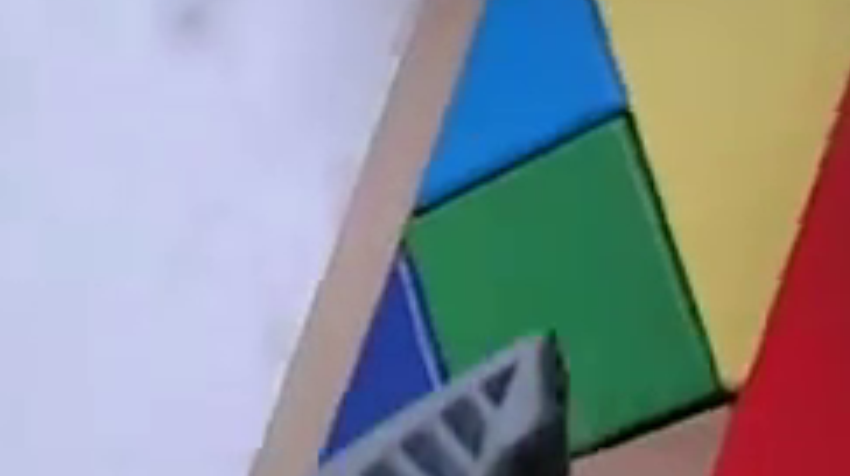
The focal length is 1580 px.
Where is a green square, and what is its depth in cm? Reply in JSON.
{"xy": [557, 250], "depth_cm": 19.7}
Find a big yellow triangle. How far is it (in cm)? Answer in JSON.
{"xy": [736, 40], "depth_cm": 19.0}
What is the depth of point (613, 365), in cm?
19.2
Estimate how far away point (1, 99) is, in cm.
25.9
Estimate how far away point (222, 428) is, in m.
0.231
